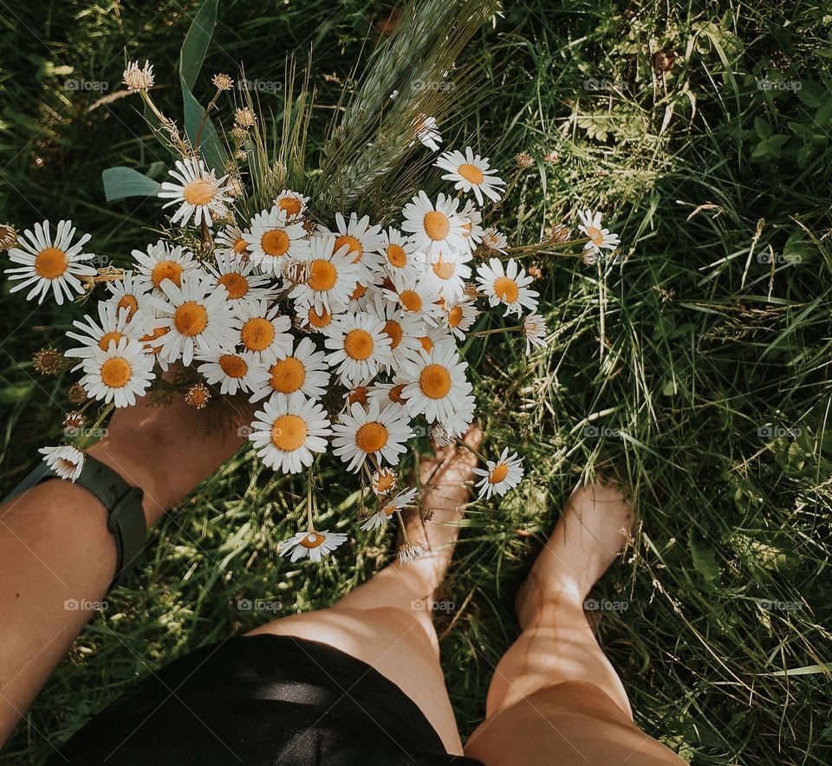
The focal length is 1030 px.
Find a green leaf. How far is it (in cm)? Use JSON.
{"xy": [127, 184], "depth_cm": 64.1}
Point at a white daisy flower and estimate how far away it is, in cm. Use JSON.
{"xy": [193, 319], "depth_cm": 52.2}
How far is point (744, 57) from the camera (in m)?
0.81
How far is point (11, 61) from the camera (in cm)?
80.7
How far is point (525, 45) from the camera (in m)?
0.79
